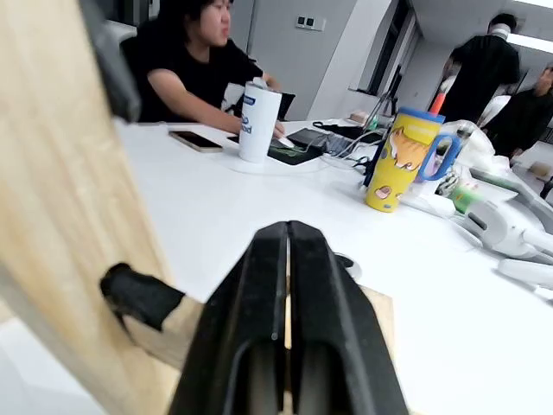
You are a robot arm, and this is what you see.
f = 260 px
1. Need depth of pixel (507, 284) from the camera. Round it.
Roughly 38 centimetres.
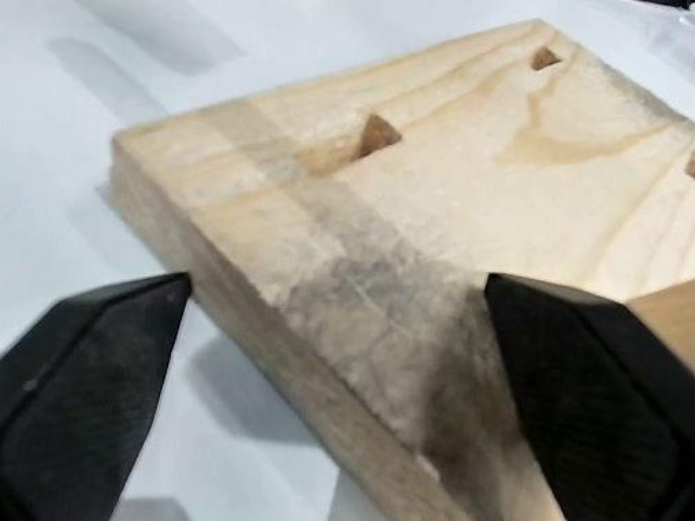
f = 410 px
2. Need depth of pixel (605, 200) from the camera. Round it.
Roughly 15 centimetres.
